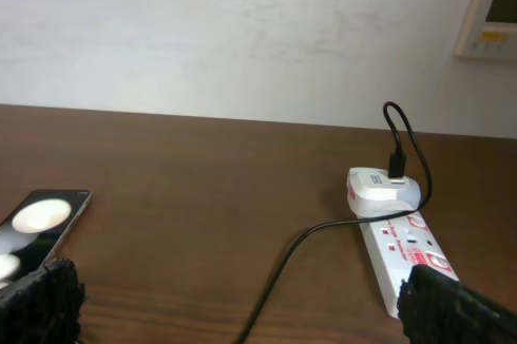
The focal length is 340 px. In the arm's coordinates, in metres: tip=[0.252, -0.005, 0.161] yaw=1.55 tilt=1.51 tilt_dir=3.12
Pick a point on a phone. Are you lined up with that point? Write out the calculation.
Phone: pixel (17, 248)
Going straight down, the gripper lands: below the picture
Error right in the picture ≈ -0.208 m
Error up in the picture ≈ 0.169 m
Picture right, in the arm's axes = (cos(yaw), sin(yaw)) = (cos(1.55), sin(1.55)) = (0.021, 1.000)
Picture up, in the arm's axes = (-sin(yaw), cos(yaw)) = (-1.000, 0.021)
Move = error right × picture right + error up × picture up = -0.208 × (0.021, 1.000) + 0.169 × (-1.000, 0.021) = (-0.173, -0.204) m
New position = tip + move = (0.252, -0.005) + (-0.173, -0.204) = (0.079, -0.209) m
Distance to move = √((-0.173)² + (-0.204)²) = 0.267 m
Lined up (within 0.02 m)? 0.267 ≥ 0.02, so no
